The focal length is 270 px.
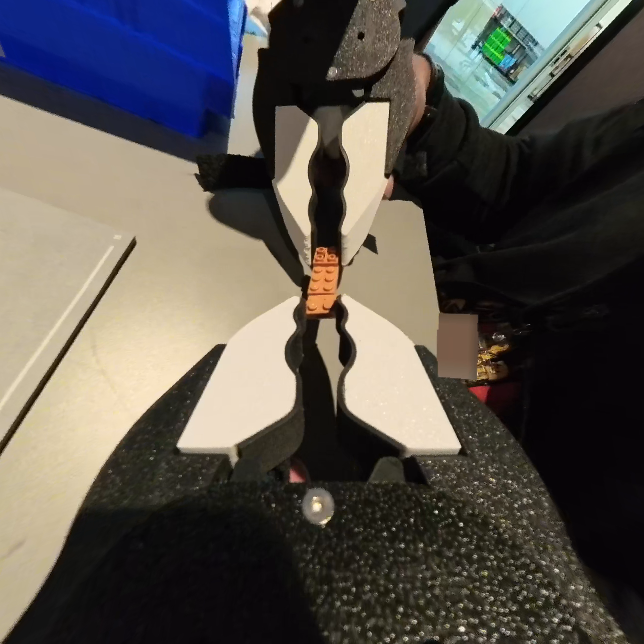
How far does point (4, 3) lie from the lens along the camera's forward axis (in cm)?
13.9

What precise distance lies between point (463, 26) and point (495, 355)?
4.80 m

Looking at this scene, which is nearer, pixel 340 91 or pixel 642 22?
pixel 340 91

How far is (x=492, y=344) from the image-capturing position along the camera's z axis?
261mm

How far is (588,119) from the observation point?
0.866 feet

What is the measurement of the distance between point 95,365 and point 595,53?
1.00m

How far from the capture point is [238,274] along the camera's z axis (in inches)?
6.85

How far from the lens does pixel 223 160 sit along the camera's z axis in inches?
7.57

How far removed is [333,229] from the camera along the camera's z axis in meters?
0.23

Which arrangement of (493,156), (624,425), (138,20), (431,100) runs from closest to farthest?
(138,20), (624,425), (431,100), (493,156)

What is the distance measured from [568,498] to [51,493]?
296mm

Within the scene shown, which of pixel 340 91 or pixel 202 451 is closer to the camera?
pixel 202 451

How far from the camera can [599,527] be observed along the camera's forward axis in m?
0.17

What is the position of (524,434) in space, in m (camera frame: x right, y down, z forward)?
(0.168, 0.093, 0.224)

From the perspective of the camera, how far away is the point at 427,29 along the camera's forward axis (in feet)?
2.00

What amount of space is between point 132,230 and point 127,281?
3.4 cm

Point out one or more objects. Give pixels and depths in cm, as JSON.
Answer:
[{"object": "grey table", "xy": [146, 216], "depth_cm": 16.3}, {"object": "small orange brick", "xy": [319, 308], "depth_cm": 14.0}, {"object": "blue bin", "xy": [122, 52], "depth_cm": 15.9}, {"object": "grey instruction board", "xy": [42, 296], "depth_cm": 12.0}]

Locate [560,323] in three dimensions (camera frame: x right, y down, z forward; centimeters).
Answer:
(19.8, 0.1, 22.4)
